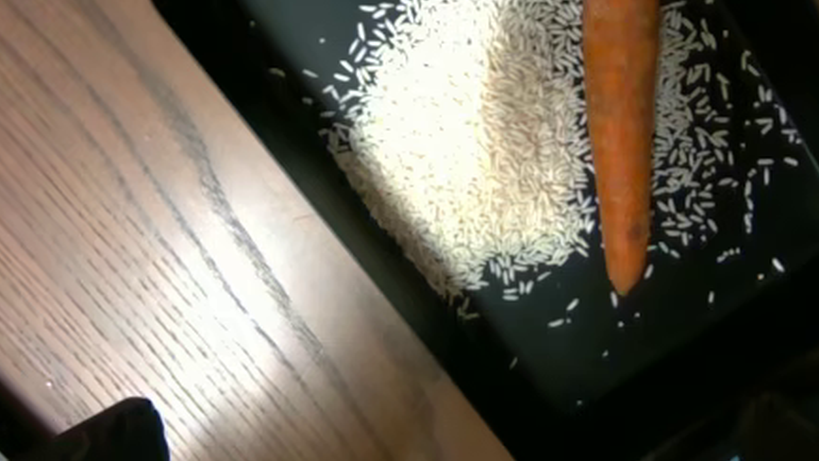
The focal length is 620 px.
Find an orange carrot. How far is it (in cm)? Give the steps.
Location: (621, 12)
Edges: (589, 126), (653, 126)
Size in pixels = 653 - 589 = 64 px
Physical size ~ 2.4 cm
Distance = focal length * physical size / size in pixels = 620 * 2.4 / 64 = 23.2 cm
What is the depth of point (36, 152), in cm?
25.7
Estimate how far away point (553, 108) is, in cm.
25.3
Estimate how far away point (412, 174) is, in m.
0.26
